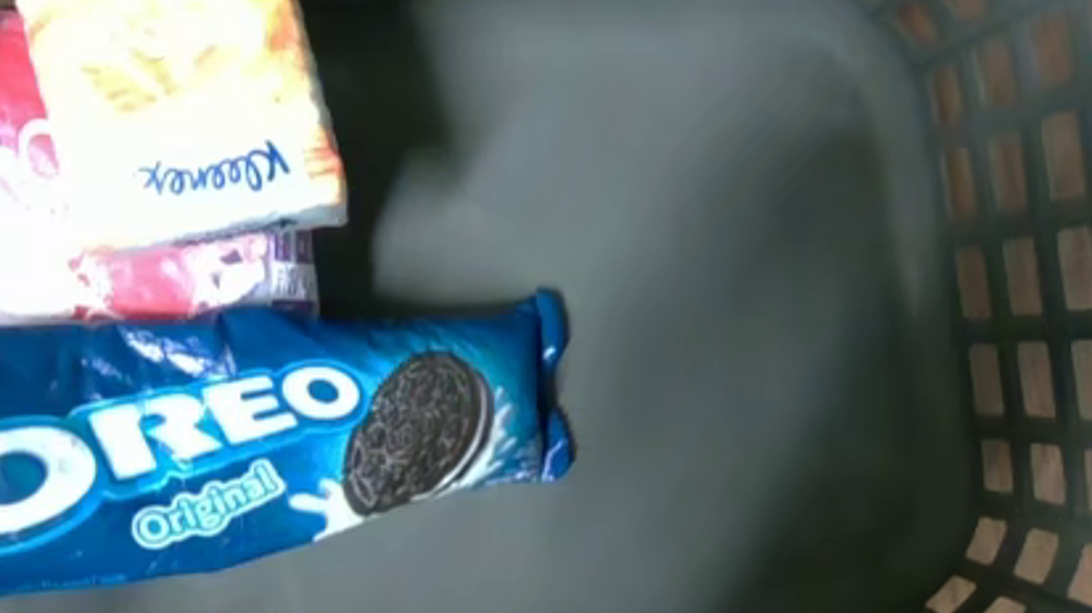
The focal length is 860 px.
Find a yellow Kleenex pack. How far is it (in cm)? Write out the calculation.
Location: (165, 62)
Opposite edges: (41, 95), (301, 22)
Size in pixels = √((301 − 41)² + (95 − 22)²) = 270 px
Physical size ≈ 5.2 cm
Depth = focal length × physical size / size in pixels = 860 × 5.2 / 270 = 16.6 cm
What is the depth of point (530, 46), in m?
0.277
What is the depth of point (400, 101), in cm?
26.5
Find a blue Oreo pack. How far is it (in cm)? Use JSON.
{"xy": [191, 450], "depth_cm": 19.2}
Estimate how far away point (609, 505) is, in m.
0.287
